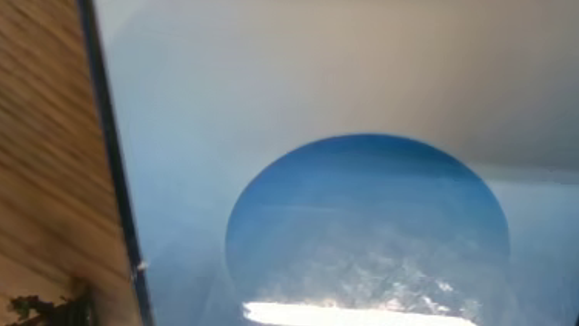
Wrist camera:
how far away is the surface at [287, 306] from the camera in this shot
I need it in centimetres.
The surface at [287, 306] sits about 8.9 cm away.

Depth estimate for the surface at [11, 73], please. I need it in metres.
Close to 0.083 m.

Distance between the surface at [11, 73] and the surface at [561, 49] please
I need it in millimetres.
About 82 mm apart.

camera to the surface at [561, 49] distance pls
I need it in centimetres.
Somewhere near 6.3 cm.

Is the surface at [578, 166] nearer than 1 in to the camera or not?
no

